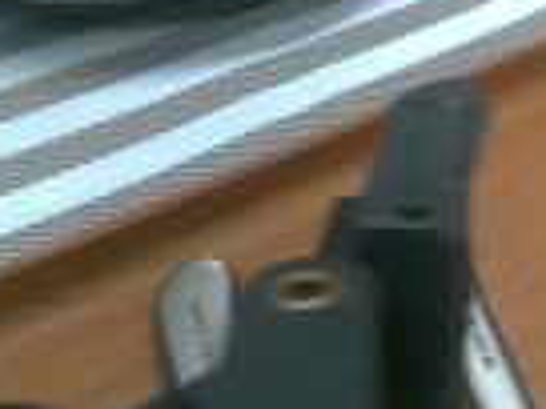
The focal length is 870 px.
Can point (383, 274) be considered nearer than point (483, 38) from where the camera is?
Yes

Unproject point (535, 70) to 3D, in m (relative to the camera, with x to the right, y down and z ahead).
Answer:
(0.071, -0.036, 0.227)

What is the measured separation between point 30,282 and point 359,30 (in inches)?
4.41

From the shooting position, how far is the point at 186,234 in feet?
0.669

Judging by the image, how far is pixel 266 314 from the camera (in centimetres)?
7.7

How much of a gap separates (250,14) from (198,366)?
0.115 metres

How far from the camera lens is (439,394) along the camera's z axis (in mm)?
84

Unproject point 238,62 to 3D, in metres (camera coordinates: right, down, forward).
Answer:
(-0.009, -0.039, 0.244)

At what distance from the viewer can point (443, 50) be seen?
0.801 feet

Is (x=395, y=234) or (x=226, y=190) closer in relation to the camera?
(x=395, y=234)

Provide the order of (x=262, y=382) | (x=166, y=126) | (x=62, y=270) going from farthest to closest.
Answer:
(x=166, y=126)
(x=62, y=270)
(x=262, y=382)

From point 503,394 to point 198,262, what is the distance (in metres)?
0.069

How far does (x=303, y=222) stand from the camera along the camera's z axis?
8.17 inches

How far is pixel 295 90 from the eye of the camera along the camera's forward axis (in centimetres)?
23.7

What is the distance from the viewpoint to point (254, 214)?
0.681 feet

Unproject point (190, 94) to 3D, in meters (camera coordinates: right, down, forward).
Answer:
(-0.021, -0.029, 0.238)

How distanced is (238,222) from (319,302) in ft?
0.428

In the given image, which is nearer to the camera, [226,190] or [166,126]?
[226,190]

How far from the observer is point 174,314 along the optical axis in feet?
0.618

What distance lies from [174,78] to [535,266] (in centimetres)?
10.8

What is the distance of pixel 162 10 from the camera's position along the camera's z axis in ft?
0.850

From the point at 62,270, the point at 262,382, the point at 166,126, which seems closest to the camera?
the point at 262,382

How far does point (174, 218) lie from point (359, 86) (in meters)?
0.065
